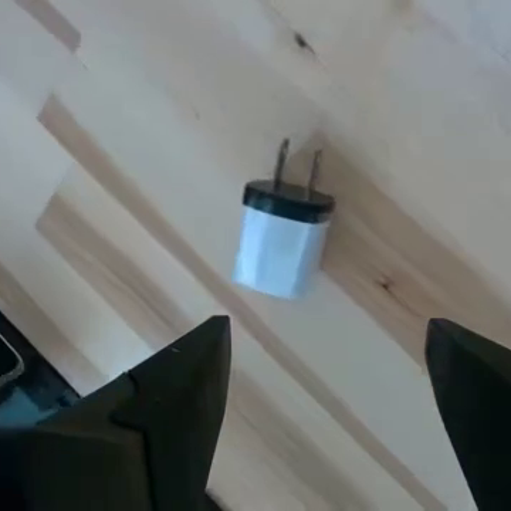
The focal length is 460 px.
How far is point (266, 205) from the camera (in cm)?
15.0
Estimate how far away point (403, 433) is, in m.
0.184
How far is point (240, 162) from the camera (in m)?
0.179
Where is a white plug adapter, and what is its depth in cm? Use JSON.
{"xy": [287, 207], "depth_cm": 14.9}
